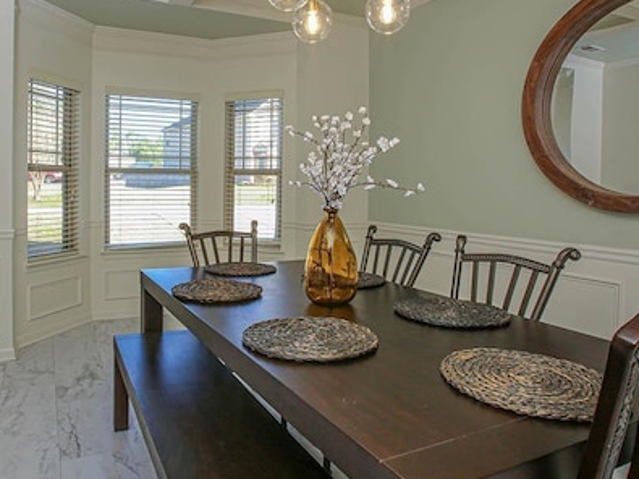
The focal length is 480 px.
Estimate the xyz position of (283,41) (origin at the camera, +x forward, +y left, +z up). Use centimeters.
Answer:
(441, 34, 187)

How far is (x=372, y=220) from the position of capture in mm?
4503

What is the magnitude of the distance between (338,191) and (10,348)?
276 centimetres

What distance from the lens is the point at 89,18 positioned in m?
3.80

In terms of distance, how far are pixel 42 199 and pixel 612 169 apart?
13.0 feet

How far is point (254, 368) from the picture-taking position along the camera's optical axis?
1.29 m

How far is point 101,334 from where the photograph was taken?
155 inches

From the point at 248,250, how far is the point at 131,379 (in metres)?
2.68

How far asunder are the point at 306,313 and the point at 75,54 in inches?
136

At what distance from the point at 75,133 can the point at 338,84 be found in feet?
7.89

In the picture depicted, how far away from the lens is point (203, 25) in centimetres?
408

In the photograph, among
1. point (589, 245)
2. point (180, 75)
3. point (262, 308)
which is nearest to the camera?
point (262, 308)

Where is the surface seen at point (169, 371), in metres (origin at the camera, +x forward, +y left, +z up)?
(2.15, 0.68, -0.59)

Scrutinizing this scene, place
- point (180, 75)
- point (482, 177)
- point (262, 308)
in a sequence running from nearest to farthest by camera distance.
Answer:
1. point (262, 308)
2. point (482, 177)
3. point (180, 75)

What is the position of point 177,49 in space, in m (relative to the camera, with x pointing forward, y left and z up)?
(4.43, 1.39, 1.85)

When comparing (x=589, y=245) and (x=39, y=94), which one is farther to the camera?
(x=39, y=94)

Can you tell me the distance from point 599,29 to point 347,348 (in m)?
2.56

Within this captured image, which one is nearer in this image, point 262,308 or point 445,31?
point 262,308

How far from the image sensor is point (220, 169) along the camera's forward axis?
4.71m

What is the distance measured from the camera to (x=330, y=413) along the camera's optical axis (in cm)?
104

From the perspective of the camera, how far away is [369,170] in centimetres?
450

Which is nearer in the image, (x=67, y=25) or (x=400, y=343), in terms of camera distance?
(x=400, y=343)

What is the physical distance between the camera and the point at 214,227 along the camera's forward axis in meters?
4.80
